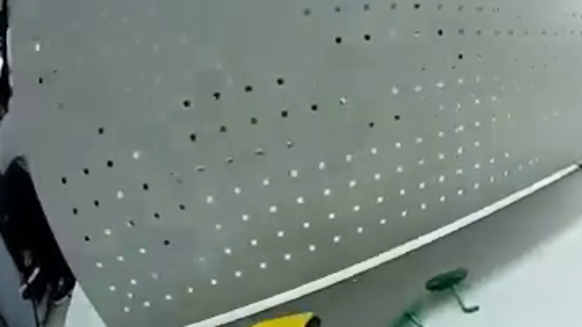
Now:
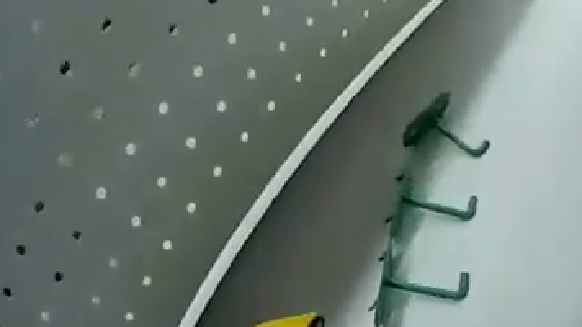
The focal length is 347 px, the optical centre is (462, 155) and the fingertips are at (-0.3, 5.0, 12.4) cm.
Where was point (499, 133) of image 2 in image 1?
[491, 305]
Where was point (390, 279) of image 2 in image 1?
out of view
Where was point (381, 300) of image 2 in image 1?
out of view
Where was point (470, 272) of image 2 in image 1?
out of view
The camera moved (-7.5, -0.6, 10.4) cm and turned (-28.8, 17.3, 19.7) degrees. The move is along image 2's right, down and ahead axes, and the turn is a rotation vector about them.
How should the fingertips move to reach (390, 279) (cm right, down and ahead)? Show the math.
Match in image 1: out of view, so can't triangulate
Depth ≈ 16.2 cm
Right of the camera ≈ -3.6 cm
Down from the camera ≈ 6.2 cm
From the fingertips = (right, down, depth) − fingertips = (-3.6, 6.2, 16.2) − (-0.3, 5.0, 12.4) = (-3.3, 1.2, 3.8) cm
Between the fingers? no
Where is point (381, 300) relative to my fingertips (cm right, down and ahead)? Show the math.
Match in image 1: out of view, so can't triangulate
Depth ≈ 15.5 cm
Right of the camera ≈ -3.9 cm
Down from the camera ≈ 7.0 cm
From the fingertips = (right, down, depth) − fingertips = (-3.9, 7.0, 15.5) − (-0.3, 5.0, 12.4) = (-3.6, 2.0, 3.1) cm
Between the fingers? no
